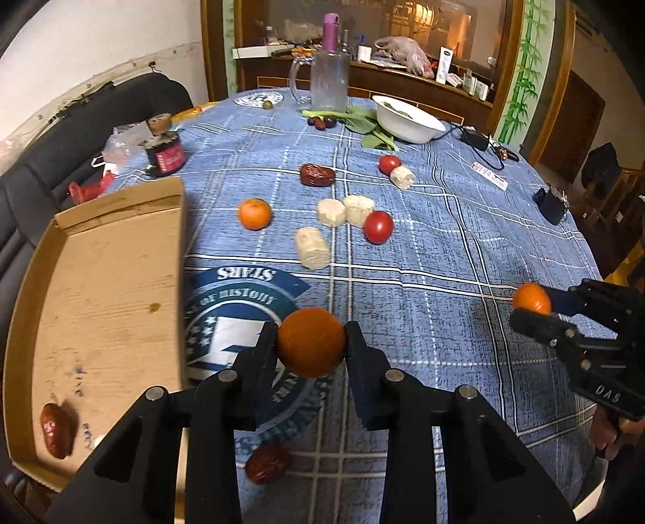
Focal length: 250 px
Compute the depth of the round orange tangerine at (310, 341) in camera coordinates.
4.1 inches

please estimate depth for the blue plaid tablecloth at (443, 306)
7.7 inches

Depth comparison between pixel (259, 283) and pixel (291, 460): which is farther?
pixel (259, 283)

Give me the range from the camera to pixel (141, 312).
6.7 inches

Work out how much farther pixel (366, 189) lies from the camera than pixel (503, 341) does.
4.5 inches

